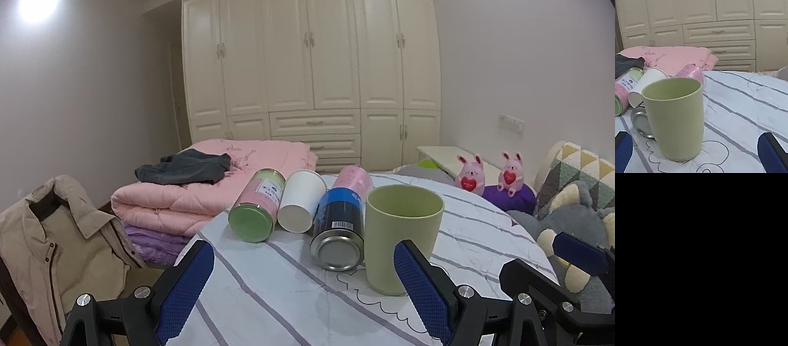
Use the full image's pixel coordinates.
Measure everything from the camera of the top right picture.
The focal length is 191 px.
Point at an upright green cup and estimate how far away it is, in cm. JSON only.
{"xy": [674, 118], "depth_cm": 21.9}
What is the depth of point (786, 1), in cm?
171.2
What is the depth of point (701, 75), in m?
0.427
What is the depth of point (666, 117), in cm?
21.8
